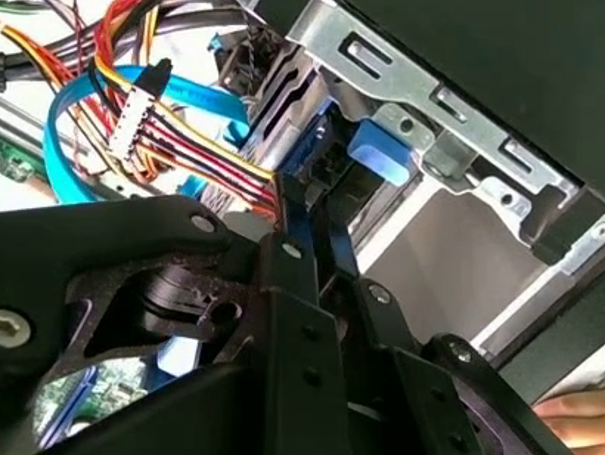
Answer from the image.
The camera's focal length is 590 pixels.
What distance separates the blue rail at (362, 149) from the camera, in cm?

It's about 14.8 cm away.

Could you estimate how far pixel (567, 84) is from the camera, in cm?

13.3 cm from the camera.

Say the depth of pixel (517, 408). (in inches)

4.5 in or so.

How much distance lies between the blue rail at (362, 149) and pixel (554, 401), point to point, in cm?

My estimate is 33.1 cm.

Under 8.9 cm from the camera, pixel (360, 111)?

Nope.

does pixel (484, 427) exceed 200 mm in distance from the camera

Nope.

